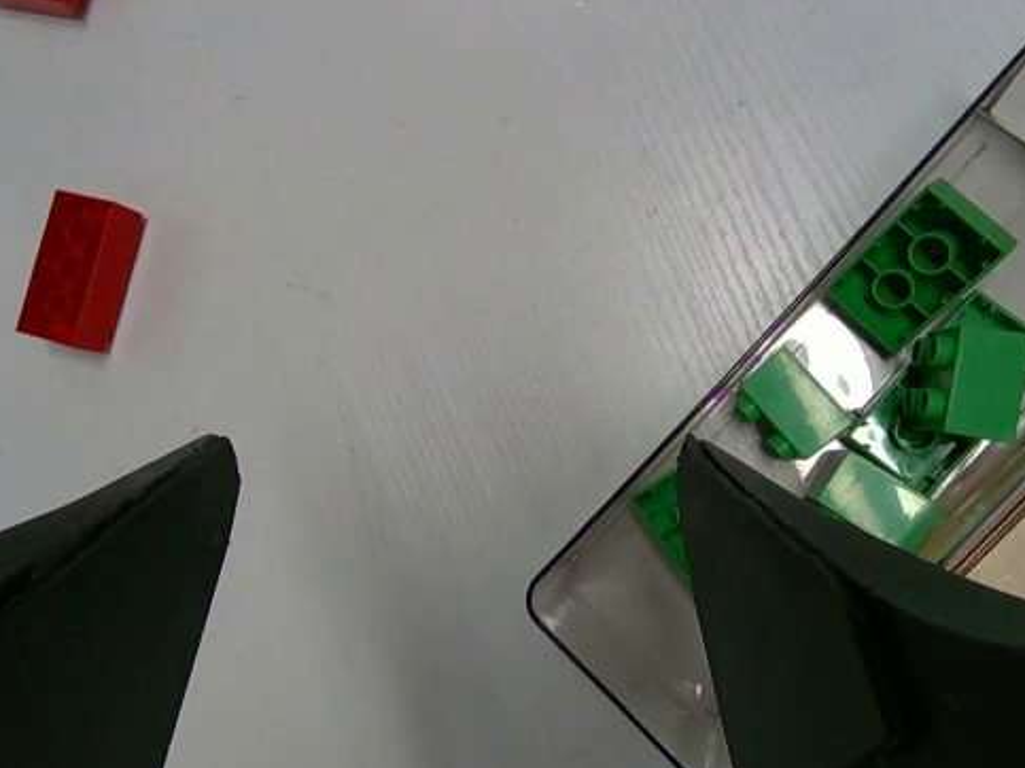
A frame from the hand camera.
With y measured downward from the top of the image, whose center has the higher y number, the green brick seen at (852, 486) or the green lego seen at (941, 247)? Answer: the green brick
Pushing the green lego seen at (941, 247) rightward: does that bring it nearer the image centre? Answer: no
